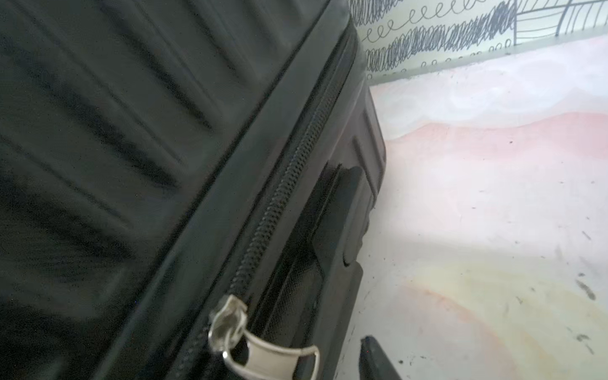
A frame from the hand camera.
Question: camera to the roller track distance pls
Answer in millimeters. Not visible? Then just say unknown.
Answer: unknown

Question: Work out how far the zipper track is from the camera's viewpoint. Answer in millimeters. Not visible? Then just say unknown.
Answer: 112

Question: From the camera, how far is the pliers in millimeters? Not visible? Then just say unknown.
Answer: unknown

